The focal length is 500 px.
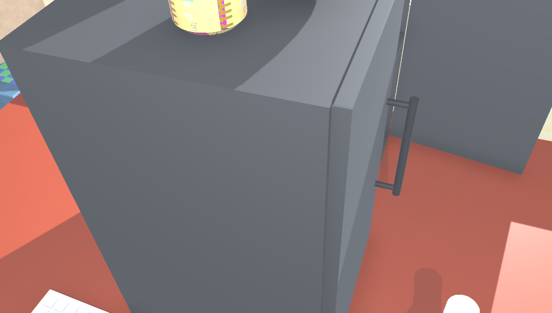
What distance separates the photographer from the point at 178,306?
2.096ft

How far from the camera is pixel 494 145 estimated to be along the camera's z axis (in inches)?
34.32

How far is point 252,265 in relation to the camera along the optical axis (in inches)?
19.74

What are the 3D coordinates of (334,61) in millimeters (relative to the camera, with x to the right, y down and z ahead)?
(43, -70, 366)

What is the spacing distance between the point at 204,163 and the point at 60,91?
13.4 centimetres

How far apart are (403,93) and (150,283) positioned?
546 millimetres

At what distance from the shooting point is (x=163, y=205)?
0.482m

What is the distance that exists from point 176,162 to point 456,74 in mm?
566

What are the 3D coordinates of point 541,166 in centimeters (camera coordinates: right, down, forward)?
(48.1, 1.8, 90.1)

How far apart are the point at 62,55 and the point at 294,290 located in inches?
12.15

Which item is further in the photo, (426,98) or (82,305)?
(426,98)

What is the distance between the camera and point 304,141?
0.357 meters

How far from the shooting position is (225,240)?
48.7cm

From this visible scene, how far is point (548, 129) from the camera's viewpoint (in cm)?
99.3

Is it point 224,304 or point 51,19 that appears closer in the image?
point 51,19

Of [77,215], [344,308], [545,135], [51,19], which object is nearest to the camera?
[51,19]

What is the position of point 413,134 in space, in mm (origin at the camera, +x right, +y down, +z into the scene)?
(261, -43, 942)

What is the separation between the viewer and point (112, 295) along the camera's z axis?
2.464 feet

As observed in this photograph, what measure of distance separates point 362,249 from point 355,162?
13.86 inches

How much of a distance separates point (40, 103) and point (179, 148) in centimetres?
13.5

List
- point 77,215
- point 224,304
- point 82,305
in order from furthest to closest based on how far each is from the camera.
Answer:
point 77,215 → point 82,305 → point 224,304

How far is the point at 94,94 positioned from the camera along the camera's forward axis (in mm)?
402
